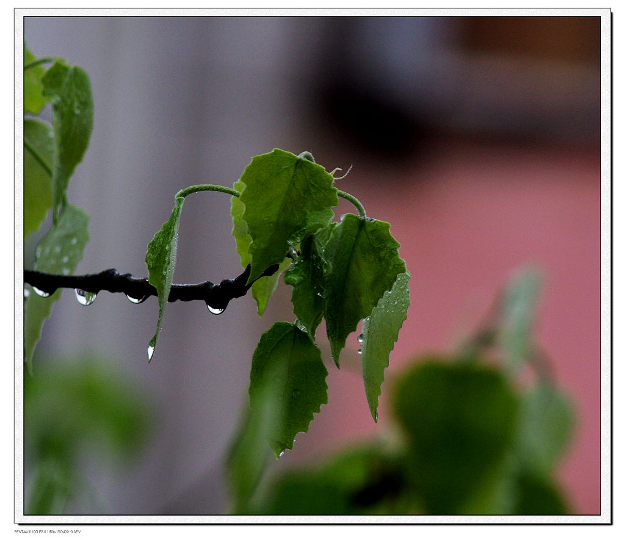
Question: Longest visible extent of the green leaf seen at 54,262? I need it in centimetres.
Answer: approximately 3.7 cm

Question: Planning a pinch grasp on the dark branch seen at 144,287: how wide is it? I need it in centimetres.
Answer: approximately 0.4 cm

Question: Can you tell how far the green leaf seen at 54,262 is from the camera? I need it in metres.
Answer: approximately 0.203 m

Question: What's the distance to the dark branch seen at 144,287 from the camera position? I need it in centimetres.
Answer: approximately 18.0 cm

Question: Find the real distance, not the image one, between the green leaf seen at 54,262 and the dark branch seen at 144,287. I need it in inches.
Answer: approximately 1.3 in

